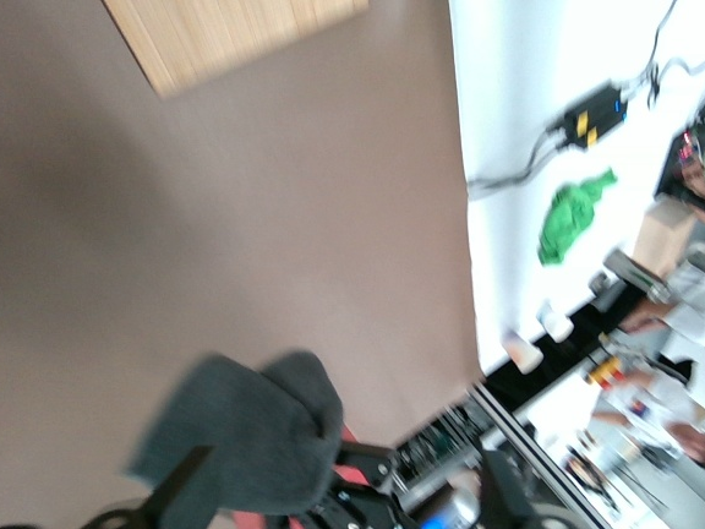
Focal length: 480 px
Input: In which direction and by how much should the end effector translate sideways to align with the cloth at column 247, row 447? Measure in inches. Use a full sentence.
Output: The lateral move that lines the hand up with the cloth at column 247, row 447 is 2.5 inches left.
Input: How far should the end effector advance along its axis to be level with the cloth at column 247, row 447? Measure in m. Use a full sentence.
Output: The remaining forward travel before the fingers are even with the cloth at column 247, row 447 is 0.094 metres.
